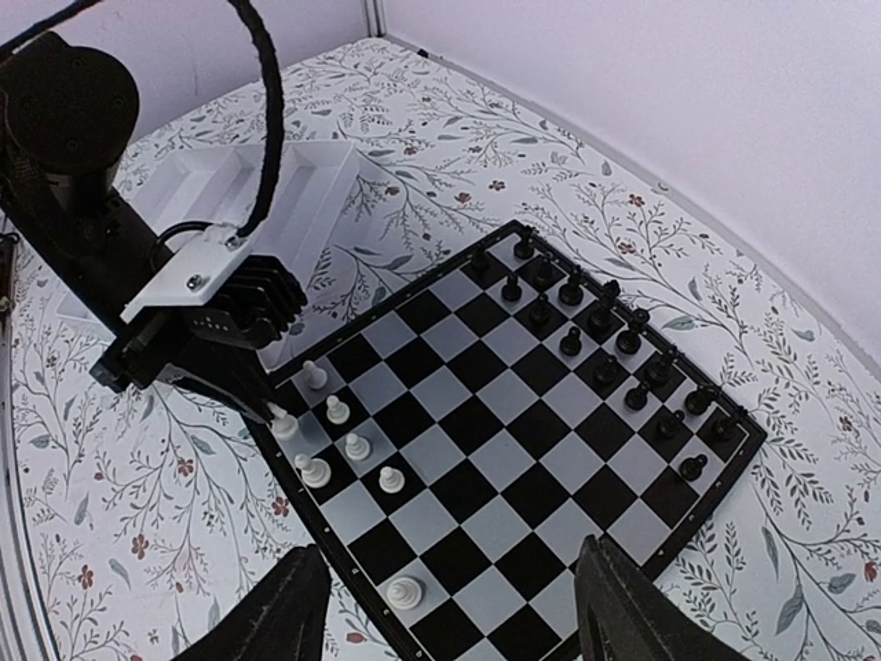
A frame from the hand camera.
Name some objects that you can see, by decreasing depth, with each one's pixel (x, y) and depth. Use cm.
black chess piece: [523, 249], 37.9 cm
black chess piece: [511, 292], 35.7 cm
black chess piece: [571, 294], 34.8 cm
black chess piece: [540, 311], 34.4 cm
black chess piece: [571, 343], 32.5 cm
black chess piece: [628, 342], 32.2 cm
black chess piece: [658, 372], 30.7 cm
black chess piece: [607, 371], 30.5 cm
black chess piece: [636, 398], 29.7 cm
black and white chessboard: [454, 452], 29.2 cm
black chess piece: [698, 401], 28.9 cm
black chess piece: [668, 427], 28.4 cm
black chess piece: [691, 468], 26.3 cm

